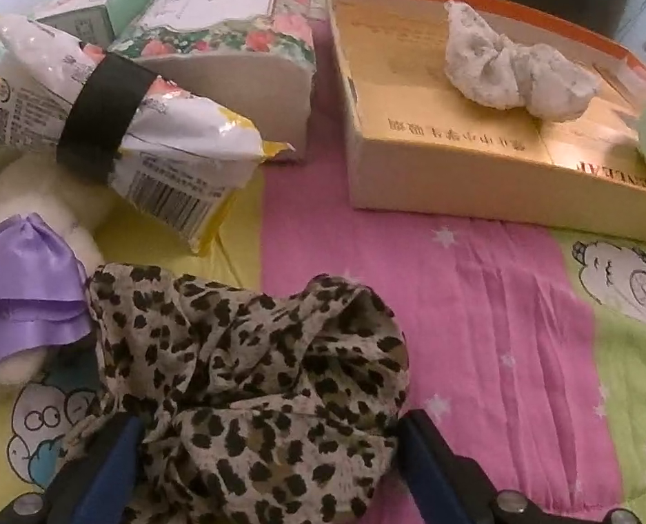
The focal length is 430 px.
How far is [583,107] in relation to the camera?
18.3 centimetres

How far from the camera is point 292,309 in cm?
10.4

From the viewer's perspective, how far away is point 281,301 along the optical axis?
108mm

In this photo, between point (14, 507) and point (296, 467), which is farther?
point (296, 467)

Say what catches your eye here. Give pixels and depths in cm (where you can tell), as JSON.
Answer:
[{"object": "white fluffy cloth", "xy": [512, 65], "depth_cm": 19.4}, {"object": "orange-rimmed cardboard tray", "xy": [519, 168], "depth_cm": 14.4}, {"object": "black band", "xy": [112, 120]}, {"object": "purple dress", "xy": [15, 285], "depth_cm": 8.7}, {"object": "leopard-print cloth", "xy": [249, 388], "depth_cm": 9.9}]

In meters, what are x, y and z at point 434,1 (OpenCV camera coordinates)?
(0.095, -0.209, 0.285)

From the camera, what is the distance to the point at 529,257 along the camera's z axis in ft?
0.521

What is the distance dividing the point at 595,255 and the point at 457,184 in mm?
80

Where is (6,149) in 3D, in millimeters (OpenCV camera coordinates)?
(-117, -47, 123)

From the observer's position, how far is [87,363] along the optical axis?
0.120 meters

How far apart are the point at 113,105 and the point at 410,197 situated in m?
0.109

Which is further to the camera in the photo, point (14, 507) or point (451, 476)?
point (451, 476)

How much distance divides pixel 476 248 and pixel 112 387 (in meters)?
0.135

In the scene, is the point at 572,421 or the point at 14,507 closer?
the point at 14,507

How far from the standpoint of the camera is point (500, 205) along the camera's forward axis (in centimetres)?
16.0

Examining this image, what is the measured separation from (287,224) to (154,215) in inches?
1.93

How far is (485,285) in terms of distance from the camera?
14.9 cm

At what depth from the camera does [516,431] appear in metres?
0.118
